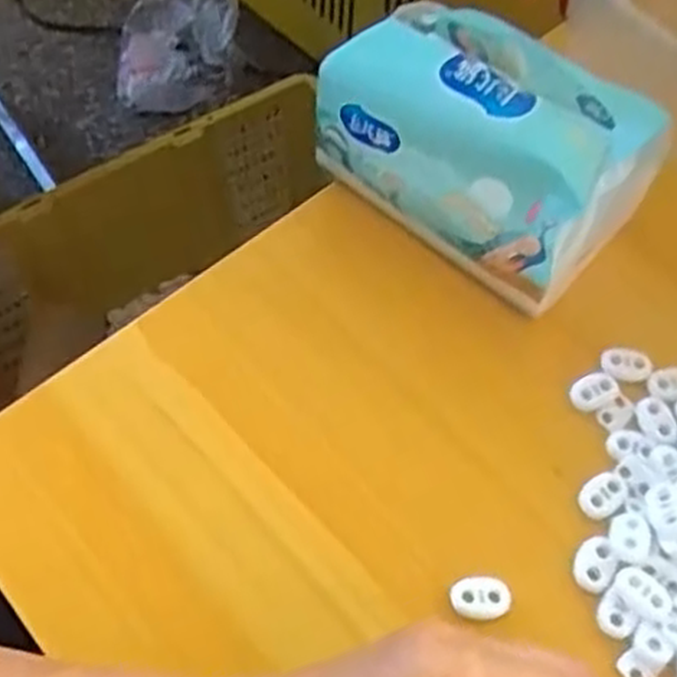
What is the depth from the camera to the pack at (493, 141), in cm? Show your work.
Opposite edges: (347, 40), (619, 230)
Actual span parallel to the image plane ≈ 15.8 cm
Apparent span = √((619 - 347)² + (230 - 40)²) = 332 px
Focal length ≈ 850 px
Depth = focal length × actual span / apparent span = 850 × 15.8 / 332 = 40.5 cm
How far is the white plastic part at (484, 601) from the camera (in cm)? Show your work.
Opposite edges: (449, 599), (512, 599)
Actual span parallel to the image plane ≈ 2.5 cm
Apparent span = 512 - 449 = 63 px
Depth = focal length × actual span / apparent span = 850 × 2.5 / 63 = 33.7 cm
